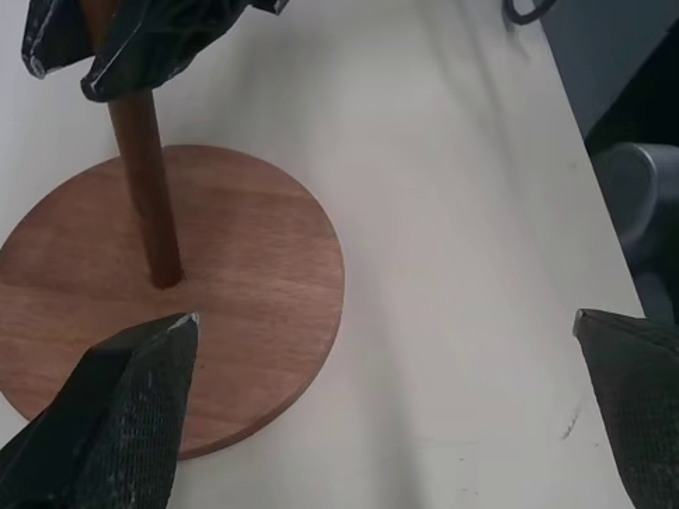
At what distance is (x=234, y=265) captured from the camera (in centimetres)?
22.5

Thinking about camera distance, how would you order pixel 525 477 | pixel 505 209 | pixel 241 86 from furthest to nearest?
1. pixel 241 86
2. pixel 505 209
3. pixel 525 477

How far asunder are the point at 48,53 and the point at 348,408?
14.7 centimetres

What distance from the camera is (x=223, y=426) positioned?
19.1 cm

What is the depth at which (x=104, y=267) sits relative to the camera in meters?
0.224

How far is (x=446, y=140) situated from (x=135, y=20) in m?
0.187

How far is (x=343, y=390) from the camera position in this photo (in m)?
0.208

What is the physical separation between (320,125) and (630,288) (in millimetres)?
163

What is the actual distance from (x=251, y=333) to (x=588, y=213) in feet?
0.533

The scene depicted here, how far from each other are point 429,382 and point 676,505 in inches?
5.58

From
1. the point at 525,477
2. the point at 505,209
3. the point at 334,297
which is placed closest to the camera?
the point at 525,477

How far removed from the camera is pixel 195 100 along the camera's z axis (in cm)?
28.9

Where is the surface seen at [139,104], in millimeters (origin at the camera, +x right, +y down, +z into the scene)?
(-51, -38, 142)

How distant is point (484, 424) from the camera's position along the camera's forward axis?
202mm

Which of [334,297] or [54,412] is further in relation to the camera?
[334,297]

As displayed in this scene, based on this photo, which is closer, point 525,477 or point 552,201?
point 525,477

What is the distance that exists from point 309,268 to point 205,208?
5.4cm

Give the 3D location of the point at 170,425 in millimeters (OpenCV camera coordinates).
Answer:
(-27, 27, 86)

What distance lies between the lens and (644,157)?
0.435 m

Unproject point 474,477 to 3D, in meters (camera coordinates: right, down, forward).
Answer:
(0.048, 0.080, 0.192)

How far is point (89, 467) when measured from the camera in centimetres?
6.0

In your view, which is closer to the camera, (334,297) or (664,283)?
(334,297)

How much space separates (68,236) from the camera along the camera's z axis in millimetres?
232
